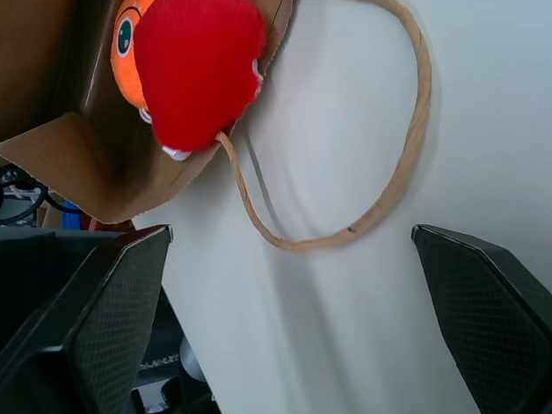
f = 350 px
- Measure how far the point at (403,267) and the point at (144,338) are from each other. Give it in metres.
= 0.077
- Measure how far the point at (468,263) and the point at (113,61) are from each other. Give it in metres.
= 0.173
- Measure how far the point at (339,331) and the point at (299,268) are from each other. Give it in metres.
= 0.030
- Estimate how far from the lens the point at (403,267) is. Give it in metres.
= 0.109
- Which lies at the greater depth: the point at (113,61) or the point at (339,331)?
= point at (113,61)
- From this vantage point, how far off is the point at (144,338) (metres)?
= 0.079
